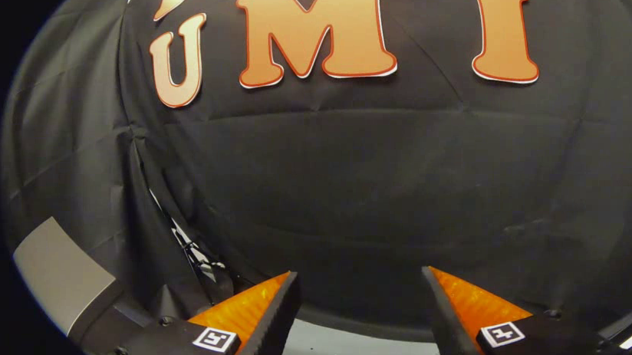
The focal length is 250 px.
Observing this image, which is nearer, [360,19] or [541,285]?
[360,19]

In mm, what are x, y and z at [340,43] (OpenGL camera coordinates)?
(39, 332, -458)

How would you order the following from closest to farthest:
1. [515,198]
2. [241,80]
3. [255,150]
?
1. [515,198]
2. [241,80]
3. [255,150]

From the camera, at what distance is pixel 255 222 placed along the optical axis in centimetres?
78.9

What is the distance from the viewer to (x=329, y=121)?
542mm

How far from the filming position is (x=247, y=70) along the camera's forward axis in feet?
1.82

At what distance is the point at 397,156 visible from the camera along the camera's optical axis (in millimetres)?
518

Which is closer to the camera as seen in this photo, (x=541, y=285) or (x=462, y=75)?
(x=462, y=75)

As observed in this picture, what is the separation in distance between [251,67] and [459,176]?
582 millimetres

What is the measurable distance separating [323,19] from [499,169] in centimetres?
56.1

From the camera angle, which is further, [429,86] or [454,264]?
[454,264]

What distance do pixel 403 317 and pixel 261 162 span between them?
2.661 ft

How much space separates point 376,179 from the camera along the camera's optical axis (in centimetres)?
55.7

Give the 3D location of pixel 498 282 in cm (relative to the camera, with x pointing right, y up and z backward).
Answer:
(55.1, -39.4, -54.9)

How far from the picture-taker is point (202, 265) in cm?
104.2

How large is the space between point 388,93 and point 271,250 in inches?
26.53

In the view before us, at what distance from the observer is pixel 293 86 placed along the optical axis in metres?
0.54

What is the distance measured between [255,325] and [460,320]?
3.53 inches

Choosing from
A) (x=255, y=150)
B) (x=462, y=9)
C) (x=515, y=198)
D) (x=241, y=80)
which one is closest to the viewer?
(x=462, y=9)

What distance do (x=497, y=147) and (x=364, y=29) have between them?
0.41m

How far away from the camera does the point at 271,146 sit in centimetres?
62.7

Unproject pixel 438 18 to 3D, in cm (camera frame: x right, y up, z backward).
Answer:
(23.5, 38.5, -36.2)

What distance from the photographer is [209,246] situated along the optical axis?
1074 millimetres
